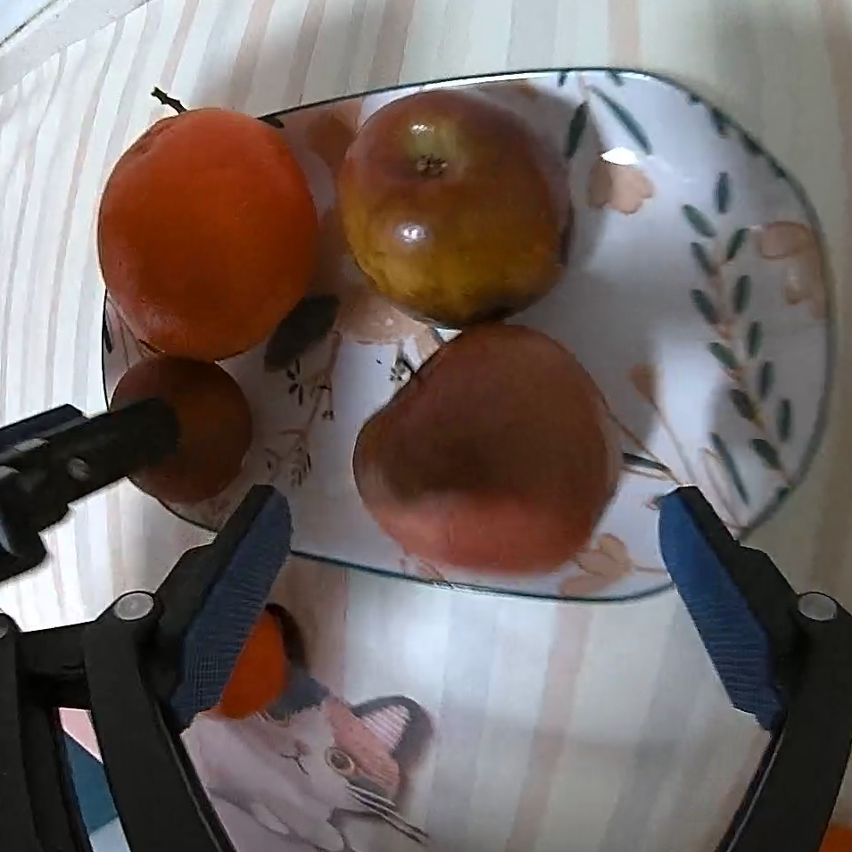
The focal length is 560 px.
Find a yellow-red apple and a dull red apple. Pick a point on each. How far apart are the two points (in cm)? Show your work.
Yellow-red apple: at (454, 204), depth ~ 12.4 cm
Dull red apple: at (485, 448), depth ~ 12.1 cm
Difference across the image ~ 5.5 cm
Depth difference = 12.4 - 12.1 = 0.3 cm
Total distance = sqrt(difference across the image**2 + depth difference**2) = sqrt(5.5**2 + 0.3**2) = 5.5 cm
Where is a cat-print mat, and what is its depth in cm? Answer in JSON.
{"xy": [334, 765], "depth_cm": 20.0}
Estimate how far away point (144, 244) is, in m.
0.136
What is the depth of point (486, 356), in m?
0.130
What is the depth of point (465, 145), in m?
0.124
